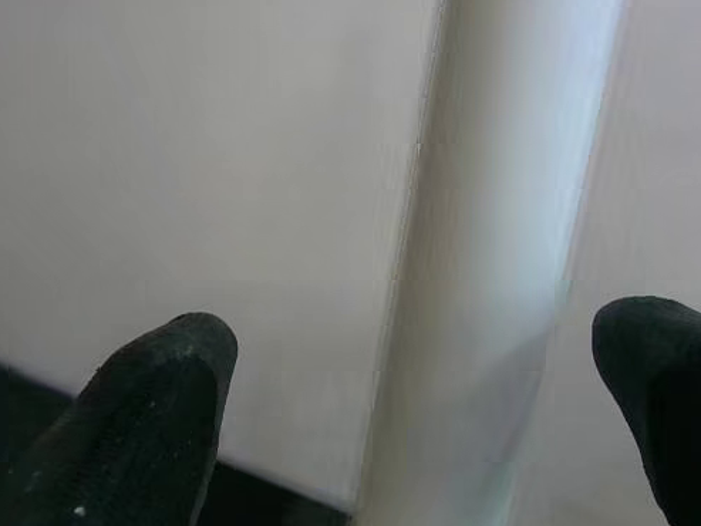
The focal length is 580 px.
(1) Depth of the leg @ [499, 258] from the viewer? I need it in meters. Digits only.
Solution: 0.089
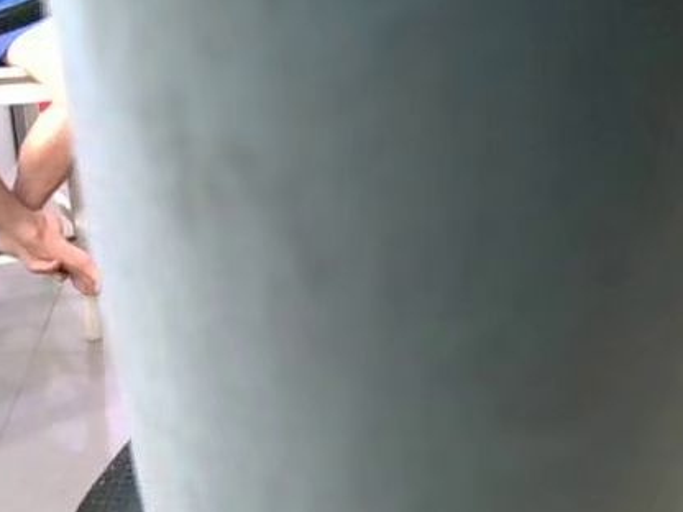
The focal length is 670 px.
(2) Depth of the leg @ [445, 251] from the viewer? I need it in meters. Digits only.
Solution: 0.066
